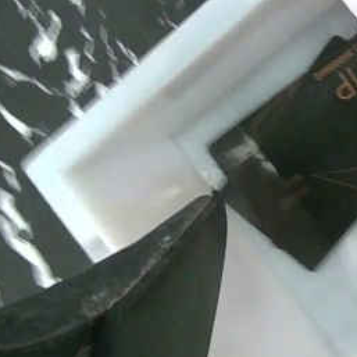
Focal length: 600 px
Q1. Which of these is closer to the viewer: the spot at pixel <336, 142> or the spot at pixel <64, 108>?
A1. spot at pixel <336, 142>

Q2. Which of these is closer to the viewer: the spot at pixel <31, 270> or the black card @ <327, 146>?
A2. black card @ <327, 146>

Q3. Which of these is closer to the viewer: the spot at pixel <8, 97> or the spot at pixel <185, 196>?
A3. spot at pixel <185, 196>

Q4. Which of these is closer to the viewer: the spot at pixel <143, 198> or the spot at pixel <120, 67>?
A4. spot at pixel <143, 198>

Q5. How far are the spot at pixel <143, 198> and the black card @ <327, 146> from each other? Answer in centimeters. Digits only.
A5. 7.4

